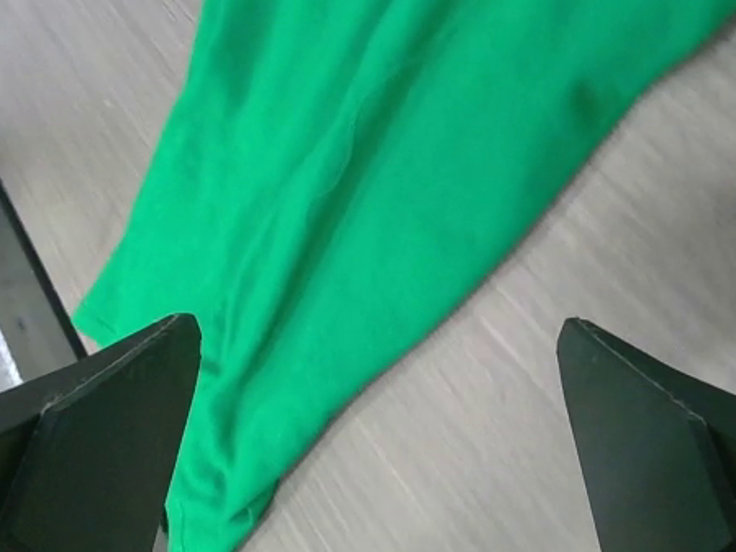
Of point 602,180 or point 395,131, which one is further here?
point 395,131

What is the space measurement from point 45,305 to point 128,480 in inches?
18.05

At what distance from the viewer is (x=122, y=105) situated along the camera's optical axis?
38.7cm

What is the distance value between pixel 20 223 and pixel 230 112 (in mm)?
333

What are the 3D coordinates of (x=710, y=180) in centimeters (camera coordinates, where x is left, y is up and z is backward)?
(-9.3, 2.6, -17.1)

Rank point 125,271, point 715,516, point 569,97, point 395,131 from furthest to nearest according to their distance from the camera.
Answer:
point 125,271 → point 395,131 → point 569,97 → point 715,516

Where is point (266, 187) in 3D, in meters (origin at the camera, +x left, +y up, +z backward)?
(0.045, 0.039, -0.286)

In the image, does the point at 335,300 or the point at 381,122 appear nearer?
the point at 381,122

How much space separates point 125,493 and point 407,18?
173 mm

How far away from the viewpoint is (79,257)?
1.518 feet

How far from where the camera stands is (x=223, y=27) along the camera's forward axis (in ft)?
0.934

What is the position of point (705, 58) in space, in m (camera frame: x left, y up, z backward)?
(-0.090, 0.058, -0.166)

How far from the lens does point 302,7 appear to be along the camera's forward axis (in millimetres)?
258

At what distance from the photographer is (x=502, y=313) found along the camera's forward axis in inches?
8.81

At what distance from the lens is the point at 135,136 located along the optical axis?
1.252ft

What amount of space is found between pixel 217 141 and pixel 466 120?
0.473 ft

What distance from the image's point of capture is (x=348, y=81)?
0.246 metres

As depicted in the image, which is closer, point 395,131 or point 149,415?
point 149,415

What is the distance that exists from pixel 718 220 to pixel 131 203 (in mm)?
331

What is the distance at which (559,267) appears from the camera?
0.206 m

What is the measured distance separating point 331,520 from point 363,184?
16.4cm

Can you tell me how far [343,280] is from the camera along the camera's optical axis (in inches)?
10.36

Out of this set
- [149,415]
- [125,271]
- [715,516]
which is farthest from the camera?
[125,271]
